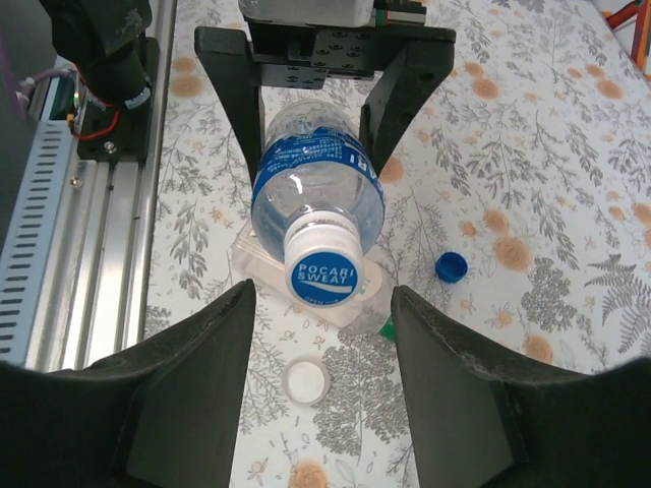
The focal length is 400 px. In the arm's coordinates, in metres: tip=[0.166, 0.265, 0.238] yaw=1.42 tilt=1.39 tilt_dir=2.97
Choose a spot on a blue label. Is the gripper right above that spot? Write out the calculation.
Blue label: at (323, 277)
Where the gripper would land: (322, 293)
Offset right in the image ≈ 0.000 m
Offset up in the image ≈ 0.003 m
Image right, in the arm's axes = (cos(yaw), sin(yaw)) = (cos(1.42), sin(1.42)) = (0.150, 0.989)
Image up, in the arm's axes = (-sin(yaw), cos(yaw)) = (-0.989, 0.150)
Move = offset right × image right + offset up × image up = 0.000 × (0.150, 0.989) + 0.003 × (-0.989, 0.150) = (-0.003, 0.000) m
Target = tip + move = (0.166, 0.265) + (-0.003, 0.000) = (0.163, 0.265) m
Length of the move = √((-0.003)² + 0.000²) = 0.003 m
Lined up (within 0.02 m)? 0.003 < 0.02, so yes
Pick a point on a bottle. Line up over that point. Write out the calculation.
Bottle: at (317, 207)
Where the gripper would land: (322, 293)
Offset right in the image ≈ -0.003 m
Offset up in the image ≈ 0.035 m
Image right, in the arm's axes = (cos(yaw), sin(yaw)) = (cos(1.42), sin(1.42)) = (0.150, 0.989)
Image up, in the arm's axes = (-sin(yaw), cos(yaw)) = (-0.989, 0.150)
Move = offset right × image right + offset up × image up = -0.003 × (0.150, 0.989) + 0.035 × (-0.989, 0.150) = (-0.035, 0.002) m
Target = tip + move = (0.166, 0.265) + (-0.035, 0.002) = (0.131, 0.267) m
Length of the move = √((-0.035)² + 0.002²) = 0.035 m
Lined up before the move (within 0.02 m)? 0.035 ≥ 0.02, so no
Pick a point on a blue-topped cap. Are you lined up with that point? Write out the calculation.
Blue-topped cap: at (451, 268)
Where the gripper would land: (322, 293)
Offset right in the image ≈ 0.160 m
Offset up in the image ≈ 0.125 m
Image right, in the arm's axes = (cos(yaw), sin(yaw)) = (cos(1.42), sin(1.42)) = (0.150, 0.989)
Image up, in the arm's axes = (-sin(yaw), cos(yaw)) = (-0.989, 0.150)
Move = offset right × image right + offset up × image up = 0.160 × (0.150, 0.989) + 0.125 × (-0.989, 0.150) = (-0.100, 0.177) m
Target = tip + move = (0.166, 0.265) + (-0.100, 0.177) = (0.066, 0.442) m
Length of the move = √((-0.100)² + 0.177²) = 0.203 m
Lined up (within 0.02 m)? 0.203 ≥ 0.02, so no
